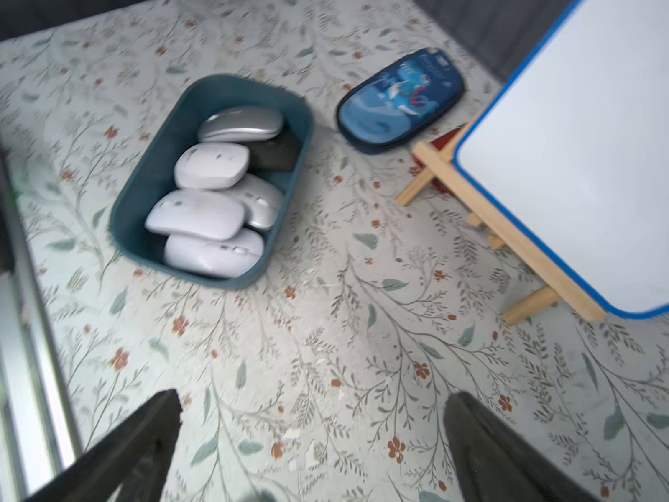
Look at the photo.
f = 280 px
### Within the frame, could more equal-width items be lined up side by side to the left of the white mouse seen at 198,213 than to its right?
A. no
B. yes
A.

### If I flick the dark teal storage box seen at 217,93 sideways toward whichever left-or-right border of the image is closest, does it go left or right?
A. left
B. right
A.

